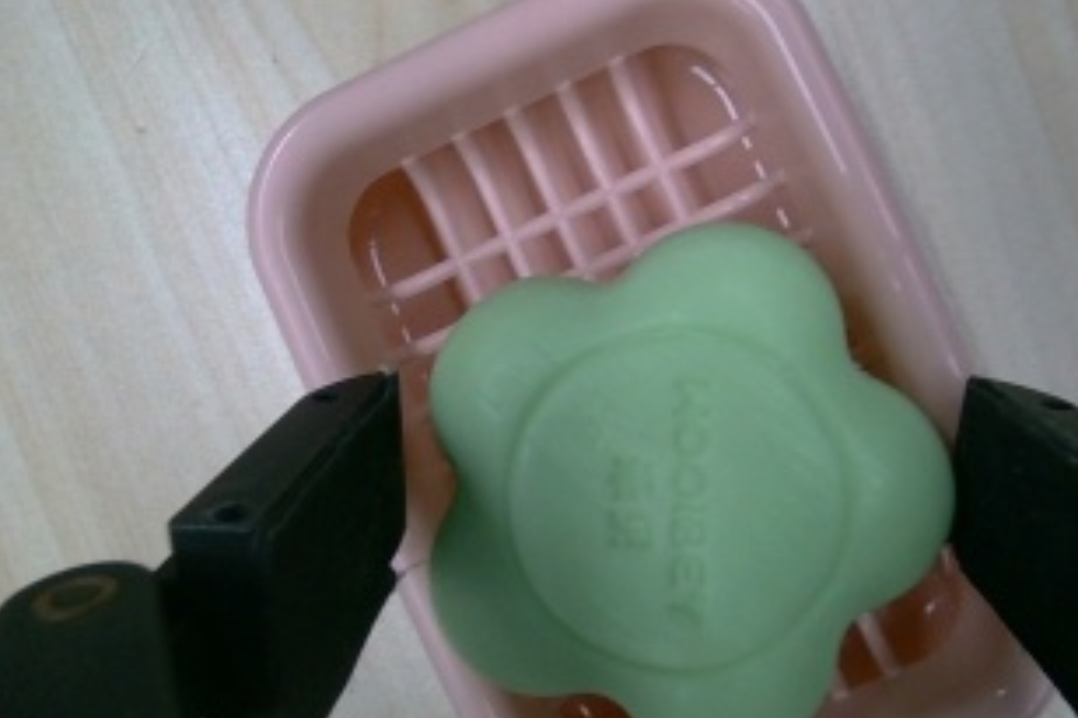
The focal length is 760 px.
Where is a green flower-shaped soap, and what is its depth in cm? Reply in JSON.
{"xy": [701, 506], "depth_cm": 8.4}
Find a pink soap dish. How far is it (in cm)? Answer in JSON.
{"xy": [621, 113], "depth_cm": 12.0}
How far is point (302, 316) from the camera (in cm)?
10.5
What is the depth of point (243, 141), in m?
0.140
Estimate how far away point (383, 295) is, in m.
0.119
